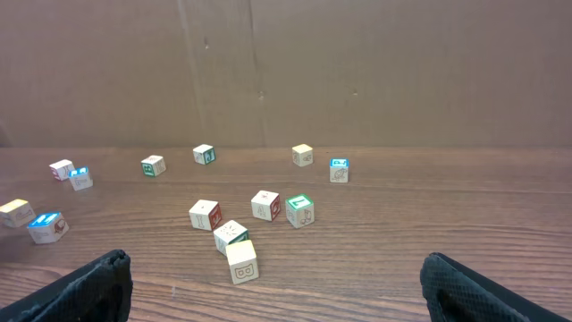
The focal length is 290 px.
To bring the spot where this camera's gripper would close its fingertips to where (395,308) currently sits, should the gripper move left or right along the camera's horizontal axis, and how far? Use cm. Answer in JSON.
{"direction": "right", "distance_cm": 10.7}

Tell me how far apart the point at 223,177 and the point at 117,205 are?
180 millimetres

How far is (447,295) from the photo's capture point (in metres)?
0.081

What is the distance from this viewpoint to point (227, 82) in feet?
1.984

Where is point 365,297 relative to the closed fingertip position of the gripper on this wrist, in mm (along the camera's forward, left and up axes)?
(193, -82, -102)

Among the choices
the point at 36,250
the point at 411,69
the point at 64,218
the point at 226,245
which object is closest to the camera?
the point at 226,245

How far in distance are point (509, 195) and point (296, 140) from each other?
382 millimetres

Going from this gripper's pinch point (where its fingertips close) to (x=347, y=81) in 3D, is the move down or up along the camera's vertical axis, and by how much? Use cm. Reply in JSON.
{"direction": "up", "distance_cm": 18.6}

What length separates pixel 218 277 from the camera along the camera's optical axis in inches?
12.77

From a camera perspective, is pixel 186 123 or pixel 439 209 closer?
pixel 439 209

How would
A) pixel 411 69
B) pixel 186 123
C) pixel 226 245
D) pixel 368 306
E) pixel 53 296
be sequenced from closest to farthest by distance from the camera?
pixel 53 296, pixel 368 306, pixel 226 245, pixel 411 69, pixel 186 123

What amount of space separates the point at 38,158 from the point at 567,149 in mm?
1127

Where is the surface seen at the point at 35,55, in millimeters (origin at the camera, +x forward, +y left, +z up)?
(678, 586, 247)

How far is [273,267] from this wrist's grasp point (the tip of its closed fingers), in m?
0.253

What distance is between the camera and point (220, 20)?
1.815 feet

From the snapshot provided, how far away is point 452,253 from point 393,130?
1.012ft

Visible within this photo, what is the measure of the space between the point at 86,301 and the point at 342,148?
0.572 metres

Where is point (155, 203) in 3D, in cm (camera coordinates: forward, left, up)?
(47.4, 21.1, -7.2)

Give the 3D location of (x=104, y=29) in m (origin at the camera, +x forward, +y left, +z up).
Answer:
(0.609, 0.381, 0.277)

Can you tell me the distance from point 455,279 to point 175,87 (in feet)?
2.134

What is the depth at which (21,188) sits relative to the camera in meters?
0.563

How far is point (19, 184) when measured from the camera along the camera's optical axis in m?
0.576

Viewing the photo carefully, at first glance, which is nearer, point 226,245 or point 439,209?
point 226,245

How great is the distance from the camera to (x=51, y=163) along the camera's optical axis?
665 mm

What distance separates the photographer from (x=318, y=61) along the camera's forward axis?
55.3 centimetres

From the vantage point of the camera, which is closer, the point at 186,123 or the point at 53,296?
the point at 53,296

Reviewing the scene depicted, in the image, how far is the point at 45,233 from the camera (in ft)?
1.297
